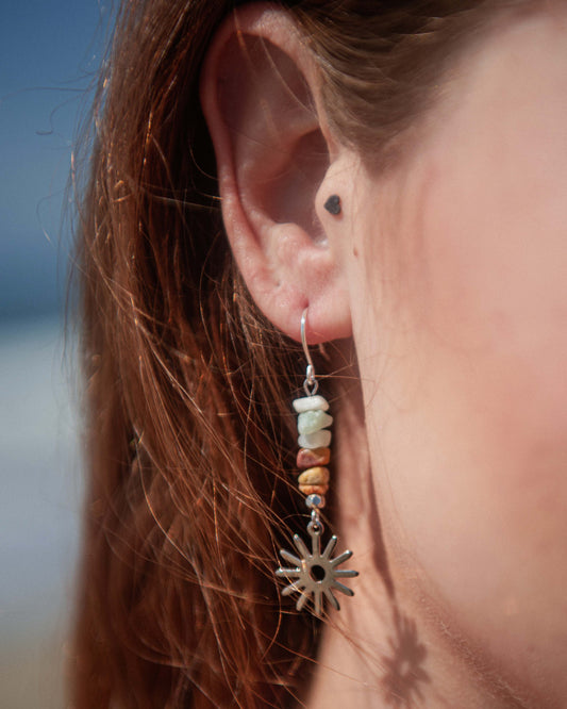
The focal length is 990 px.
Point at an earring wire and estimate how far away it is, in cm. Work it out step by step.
Location: (311, 367)
Edges: (305, 308), (312, 395)
Span in the image = sqrt((312 - 305)**2 + (395 - 308)**2) = 87 px
Actual span ~ 1.7 cm
Depth = focal length * actual span / span in the image = 990 * 1.7 / 87 = 19.3 cm
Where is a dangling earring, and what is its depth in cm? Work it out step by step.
Location: (314, 488)
Edges: (305, 309), (316, 613)
Span in the image = sqrt((316 - 305)**2 + (613 - 309)**2) = 304 px
Actual span ~ 5.5 cm
Depth = focal length * actual span / span in the image = 990 * 5.5 / 304 = 17.9 cm
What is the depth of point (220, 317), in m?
0.196
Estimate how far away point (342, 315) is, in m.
0.170
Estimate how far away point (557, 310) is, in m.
0.148
